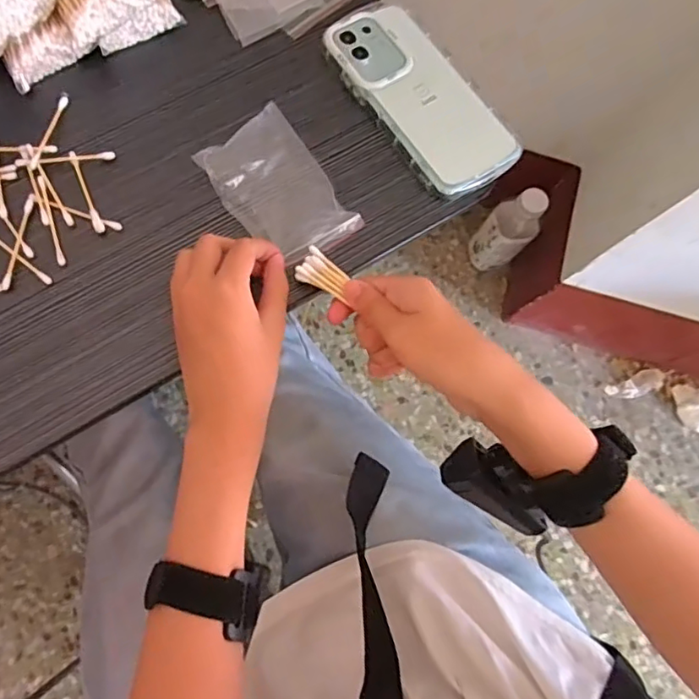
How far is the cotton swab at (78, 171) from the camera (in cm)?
40.5
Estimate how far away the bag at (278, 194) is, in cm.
40.0
